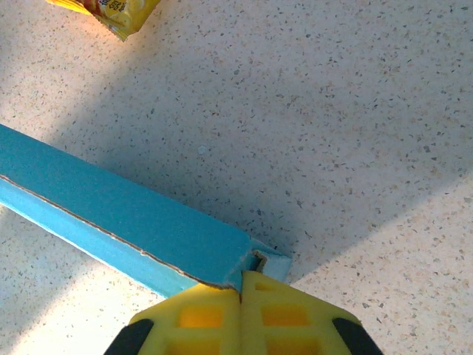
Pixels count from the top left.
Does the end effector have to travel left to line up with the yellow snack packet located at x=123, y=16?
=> Yep.
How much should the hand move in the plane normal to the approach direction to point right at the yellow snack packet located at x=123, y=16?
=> Left: 10.1 cm, up: 9.0 cm.
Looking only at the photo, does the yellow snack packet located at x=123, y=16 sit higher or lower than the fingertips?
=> Higher.
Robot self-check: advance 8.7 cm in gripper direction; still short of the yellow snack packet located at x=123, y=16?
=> Yep.
